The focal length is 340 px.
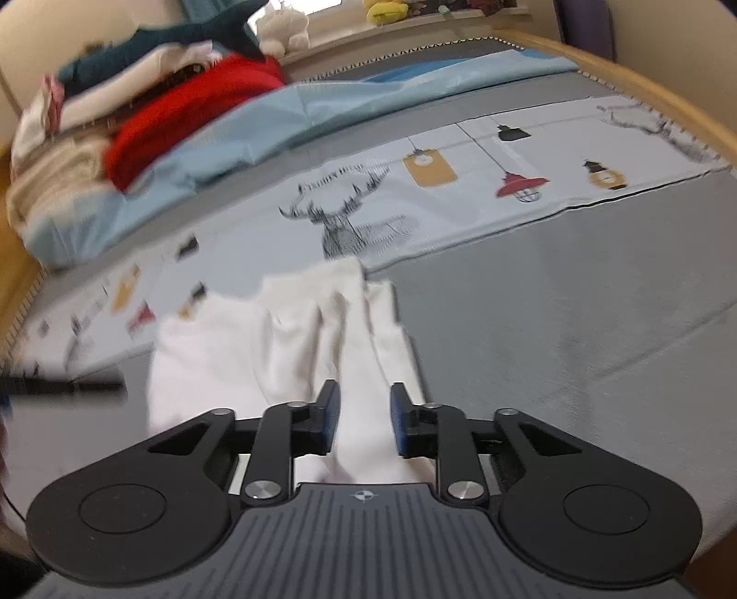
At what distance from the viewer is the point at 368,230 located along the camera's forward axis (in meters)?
0.43

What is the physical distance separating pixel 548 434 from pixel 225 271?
486 millimetres

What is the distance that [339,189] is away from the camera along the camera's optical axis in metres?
0.52

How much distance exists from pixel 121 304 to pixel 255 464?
2.175ft

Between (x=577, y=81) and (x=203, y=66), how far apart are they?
982mm

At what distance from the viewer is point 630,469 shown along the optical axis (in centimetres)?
5.2

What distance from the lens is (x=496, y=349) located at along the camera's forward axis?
27.6cm

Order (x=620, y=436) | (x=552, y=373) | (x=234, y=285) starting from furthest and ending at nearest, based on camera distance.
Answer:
(x=234, y=285) > (x=552, y=373) > (x=620, y=436)

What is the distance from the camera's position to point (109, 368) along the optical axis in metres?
0.44

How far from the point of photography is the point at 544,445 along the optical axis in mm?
74

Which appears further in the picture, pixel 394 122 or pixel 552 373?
pixel 394 122

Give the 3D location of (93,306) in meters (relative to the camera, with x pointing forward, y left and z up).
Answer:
(0.598, 0.609, 0.006)

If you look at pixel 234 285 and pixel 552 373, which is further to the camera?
pixel 234 285

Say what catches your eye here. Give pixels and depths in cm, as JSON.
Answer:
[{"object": "light blue sheet", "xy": [277, 120], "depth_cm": 68.9}, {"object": "deer", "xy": [350, 226], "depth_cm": 44.6}]

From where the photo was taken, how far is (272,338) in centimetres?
32.1

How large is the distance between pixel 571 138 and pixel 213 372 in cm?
59.6

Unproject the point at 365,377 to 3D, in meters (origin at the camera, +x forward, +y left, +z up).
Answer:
(0.285, -0.001, -0.057)

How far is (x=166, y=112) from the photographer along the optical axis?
67.2 centimetres
